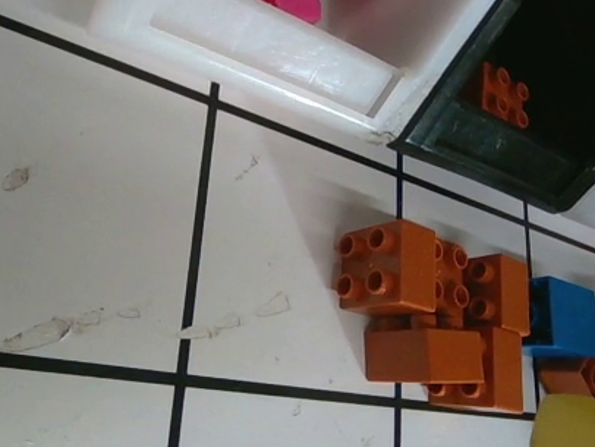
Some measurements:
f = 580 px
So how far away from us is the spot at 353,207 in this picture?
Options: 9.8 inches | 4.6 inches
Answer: 9.8 inches
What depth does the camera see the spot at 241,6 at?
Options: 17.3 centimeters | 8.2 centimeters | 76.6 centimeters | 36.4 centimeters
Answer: 17.3 centimeters
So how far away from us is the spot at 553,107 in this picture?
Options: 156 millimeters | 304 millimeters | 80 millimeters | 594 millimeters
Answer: 304 millimeters
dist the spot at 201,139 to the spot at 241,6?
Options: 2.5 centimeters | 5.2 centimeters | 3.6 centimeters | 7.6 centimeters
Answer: 5.2 centimeters
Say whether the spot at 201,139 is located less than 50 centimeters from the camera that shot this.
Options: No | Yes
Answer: Yes
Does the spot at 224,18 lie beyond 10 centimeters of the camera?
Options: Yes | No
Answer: Yes
